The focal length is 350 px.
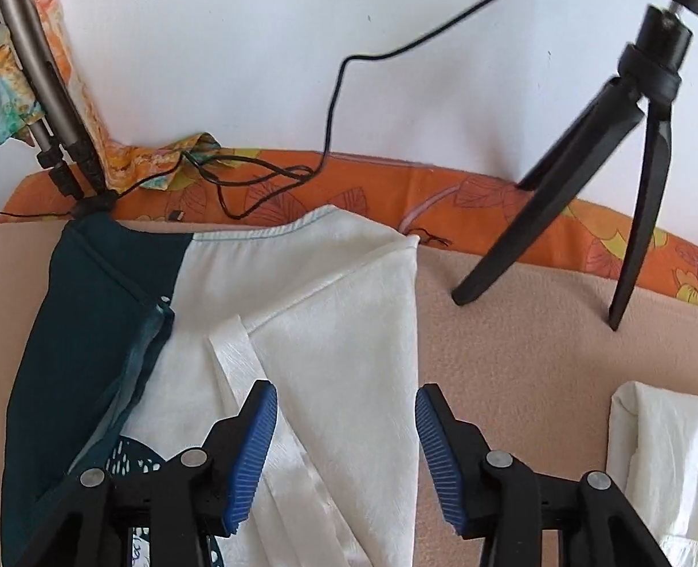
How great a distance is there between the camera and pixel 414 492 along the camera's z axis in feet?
0.530

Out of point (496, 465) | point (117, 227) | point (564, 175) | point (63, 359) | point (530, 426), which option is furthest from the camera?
point (117, 227)

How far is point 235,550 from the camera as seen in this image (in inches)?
5.84

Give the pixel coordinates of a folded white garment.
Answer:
(685,455)

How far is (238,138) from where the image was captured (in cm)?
29.2

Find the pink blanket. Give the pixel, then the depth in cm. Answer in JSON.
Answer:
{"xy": [513, 352], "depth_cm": 20.5}

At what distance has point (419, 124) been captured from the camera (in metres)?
0.250

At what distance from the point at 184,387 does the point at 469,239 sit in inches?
8.82

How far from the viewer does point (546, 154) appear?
0.773ft

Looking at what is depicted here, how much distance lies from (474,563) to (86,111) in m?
0.462

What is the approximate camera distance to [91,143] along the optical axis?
9.97 inches

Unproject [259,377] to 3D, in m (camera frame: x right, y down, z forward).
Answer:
(-0.053, 0.055, 0.198)

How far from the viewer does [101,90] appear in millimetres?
243

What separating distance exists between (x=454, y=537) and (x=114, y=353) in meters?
0.251

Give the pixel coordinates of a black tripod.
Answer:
(655,161)

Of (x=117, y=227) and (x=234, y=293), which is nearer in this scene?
(x=234, y=293)

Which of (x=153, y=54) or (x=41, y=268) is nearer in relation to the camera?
(x=153, y=54)

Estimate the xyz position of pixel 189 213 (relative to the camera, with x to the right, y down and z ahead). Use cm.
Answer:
(-13.5, -6.1, 27.7)

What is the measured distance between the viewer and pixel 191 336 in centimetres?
21.7

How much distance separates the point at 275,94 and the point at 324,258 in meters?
0.140
